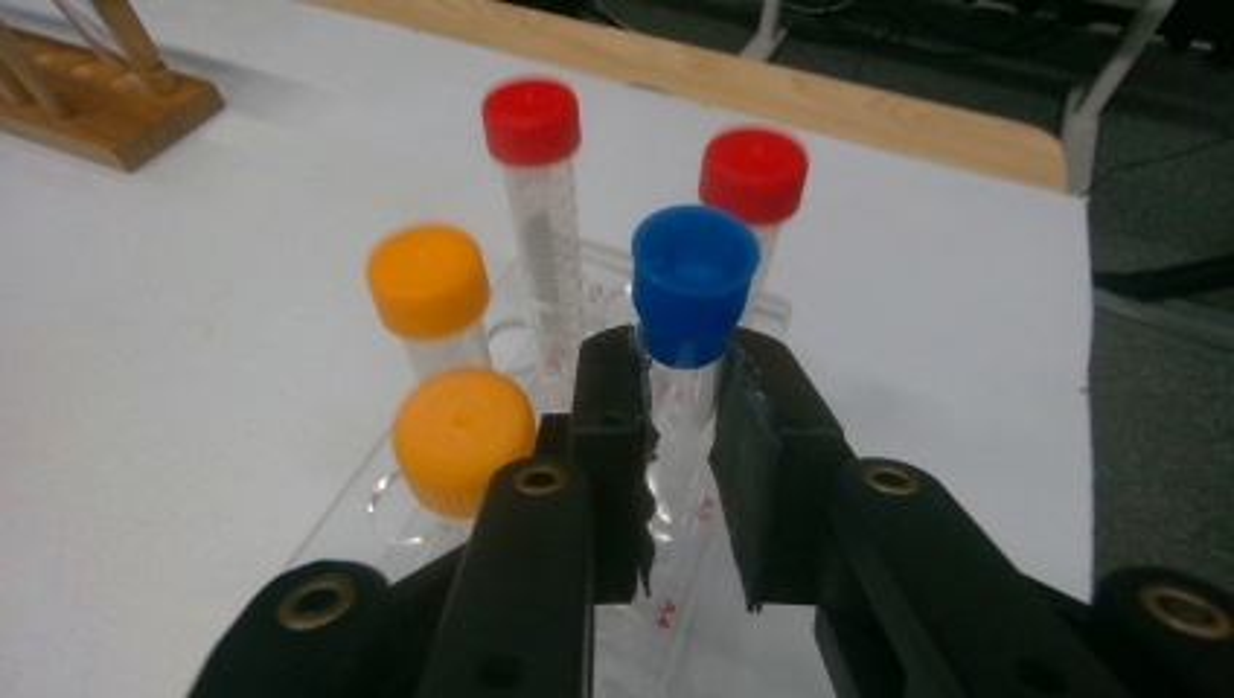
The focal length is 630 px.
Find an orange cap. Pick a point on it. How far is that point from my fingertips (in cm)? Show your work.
Where the fingertips would meet: pixel (665, 397), depth ~ 11.2 cm
Orange cap: pixel (464, 426), depth ~ 9.1 cm
Ahead = object depth - fingertip depth = 9.1 - 11.2 = -2.1 cm
Right of the fingertips ~ -3.1 cm
Down from the fingertips ~ 0.3 cm
Straight-line distance = sqrt(ahead**2 + right**2 + down**2) = sqrt((-2.1)**2 + (-3.1)**2 + 0.3**2) = 3.8 cm
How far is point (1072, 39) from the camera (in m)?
1.634
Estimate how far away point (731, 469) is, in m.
0.091
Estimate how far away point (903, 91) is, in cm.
148.0
